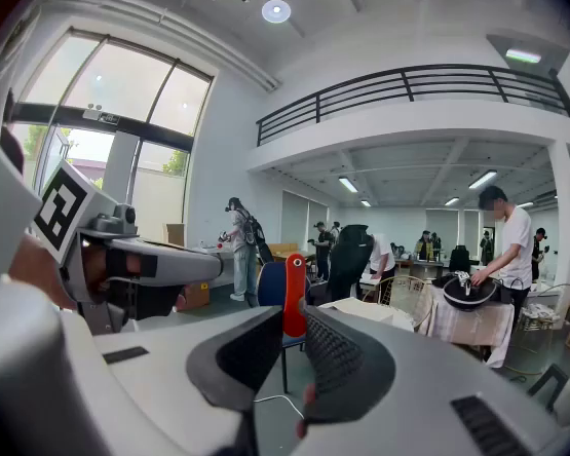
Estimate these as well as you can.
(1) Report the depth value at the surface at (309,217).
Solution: approx. 518 cm
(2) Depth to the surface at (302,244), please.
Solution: approx. 496 cm
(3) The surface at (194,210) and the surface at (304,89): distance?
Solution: approx. 325 cm
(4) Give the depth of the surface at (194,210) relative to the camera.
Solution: approx. 254 cm
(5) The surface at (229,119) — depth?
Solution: approx. 288 cm
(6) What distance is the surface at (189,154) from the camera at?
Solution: approx. 259 cm
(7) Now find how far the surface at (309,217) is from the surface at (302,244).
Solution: approx. 98 cm
